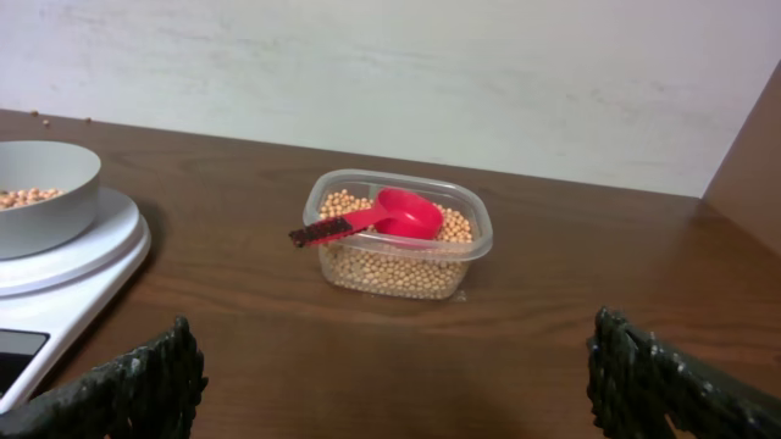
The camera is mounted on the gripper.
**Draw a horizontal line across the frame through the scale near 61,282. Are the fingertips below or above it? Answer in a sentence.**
In the frame, the fingertips are below the scale near 61,282.

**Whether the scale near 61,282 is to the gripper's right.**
no

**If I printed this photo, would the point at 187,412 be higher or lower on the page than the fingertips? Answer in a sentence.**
The point at 187,412 is lower in the photo.

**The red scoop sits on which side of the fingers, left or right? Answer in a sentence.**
To bring the tool in line with the red scoop, nudge it right.

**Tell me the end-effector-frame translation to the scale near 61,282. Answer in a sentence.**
Measured from the fingertips in the gripper's frame, the scale near 61,282 lies 23.1 centimetres to the left, 8.6 centimetres down and 16.0 centimetres forward.

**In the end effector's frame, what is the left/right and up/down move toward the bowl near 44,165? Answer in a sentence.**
The alignment correction needed for the bowl near 44,165 in the tool frame is 28.9 centimetres to the left and 2.6 centimetres down.

